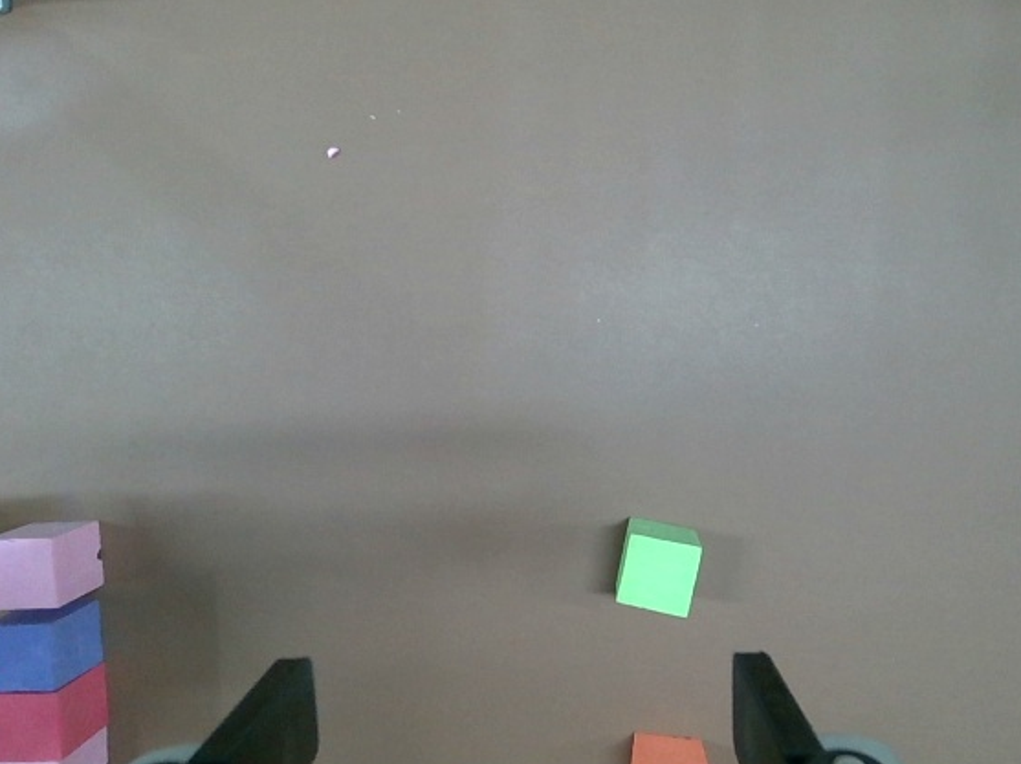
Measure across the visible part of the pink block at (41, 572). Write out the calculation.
Actual size: about 7.1 cm
Opposite edges: (39, 525), (44, 607)
Size in the image = sqrt((44 - 39)^2 + (607 - 525)^2) = 82 px
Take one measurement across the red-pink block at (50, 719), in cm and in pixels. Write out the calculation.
Actual size: about 6.1 cm
Opposite edges: (43, 692), (61, 760)
Size in the image = sqrt((61 - 43)^2 + (760 - 692)^2) = 70 px
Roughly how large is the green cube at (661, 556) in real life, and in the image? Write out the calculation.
Actual size: about 7.1 cm
Opposite edges: (650, 608), (668, 524)
Size in the image = sqrt((668 - 650)^2 + (608 - 524)^2) = 86 px
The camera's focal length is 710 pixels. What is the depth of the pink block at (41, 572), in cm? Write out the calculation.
Distance = focal length * actual size / size in the image = 710 * 7.1 / 82 = 61.5 cm
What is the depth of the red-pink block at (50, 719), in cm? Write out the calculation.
Distance = focal length * actual size / size in the image = 710 * 6.1 / 70 = 61.9 cm
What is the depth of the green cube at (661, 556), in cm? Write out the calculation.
Distance = focal length * actual size / size in the image = 710 * 7.1 / 86 = 58.6 cm
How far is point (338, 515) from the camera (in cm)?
63.5
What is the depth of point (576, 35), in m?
0.60
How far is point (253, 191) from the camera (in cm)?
61.2
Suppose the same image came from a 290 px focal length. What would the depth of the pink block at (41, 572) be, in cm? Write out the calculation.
Distance = focal length * actual size / size in the image = 290 * 7.1 / 82 = 25.1 cm
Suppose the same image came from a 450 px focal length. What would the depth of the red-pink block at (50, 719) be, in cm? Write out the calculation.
Distance = focal length * actual size / size in the image = 450 * 6.1 / 70 = 39.2 cm
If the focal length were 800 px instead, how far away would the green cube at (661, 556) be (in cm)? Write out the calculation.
Distance = focal length * actual size / size in the image = 800 * 7.1 / 86 = 66.0 cm
